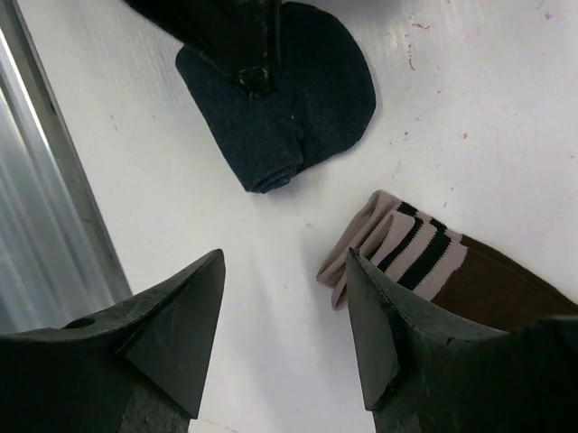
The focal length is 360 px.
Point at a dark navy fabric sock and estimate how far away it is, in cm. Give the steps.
Location: (318, 112)
Edge pixels: (210, 128), (359, 49)
Size in pixels = sqrt((359 - 210)**2 + (128 - 49)**2) = 169 px
Real size ~ 9.0 cm
Depth = focal length * real size / size in pixels = 360 * 9.0 / 169 = 19.2 cm
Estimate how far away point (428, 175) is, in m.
0.203
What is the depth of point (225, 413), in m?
0.265
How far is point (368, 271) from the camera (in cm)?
11.6
